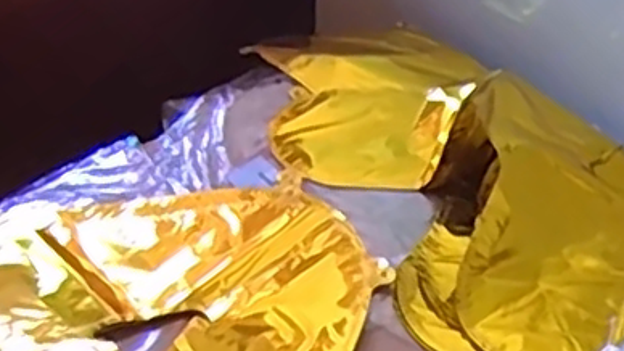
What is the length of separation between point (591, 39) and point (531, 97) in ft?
1.684

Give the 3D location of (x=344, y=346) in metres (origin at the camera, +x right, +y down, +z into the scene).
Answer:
(0.022, 0.113, 0.604)

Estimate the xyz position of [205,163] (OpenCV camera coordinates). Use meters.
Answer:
(-0.086, -0.010, 0.741)

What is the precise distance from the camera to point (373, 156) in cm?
75.3

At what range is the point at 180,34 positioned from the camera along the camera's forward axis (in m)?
1.188

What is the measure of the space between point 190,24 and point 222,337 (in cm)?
66.1

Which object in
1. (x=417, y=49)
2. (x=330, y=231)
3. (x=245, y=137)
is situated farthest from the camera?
(x=417, y=49)

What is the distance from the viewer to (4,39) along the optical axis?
1.070 metres

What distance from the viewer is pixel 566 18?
1.229m

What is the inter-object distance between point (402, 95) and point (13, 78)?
20.56 inches

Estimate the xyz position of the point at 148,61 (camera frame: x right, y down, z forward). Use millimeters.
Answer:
(-210, -146, 1187)

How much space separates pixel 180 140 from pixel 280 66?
14.7cm

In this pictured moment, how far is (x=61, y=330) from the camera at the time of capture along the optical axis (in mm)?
600

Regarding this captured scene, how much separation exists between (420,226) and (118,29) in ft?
1.932

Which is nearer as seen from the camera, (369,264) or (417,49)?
(369,264)

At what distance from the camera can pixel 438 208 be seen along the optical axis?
0.707 meters

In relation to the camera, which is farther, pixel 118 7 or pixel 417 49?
pixel 118 7

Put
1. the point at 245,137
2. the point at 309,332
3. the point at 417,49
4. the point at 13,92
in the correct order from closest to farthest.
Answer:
the point at 309,332, the point at 245,137, the point at 417,49, the point at 13,92

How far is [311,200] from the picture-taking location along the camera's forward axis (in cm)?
70.8

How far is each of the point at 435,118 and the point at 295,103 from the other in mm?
122

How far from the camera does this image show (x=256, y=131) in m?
0.776

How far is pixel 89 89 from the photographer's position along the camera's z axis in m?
1.171

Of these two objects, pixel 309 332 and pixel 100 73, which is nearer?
pixel 309 332
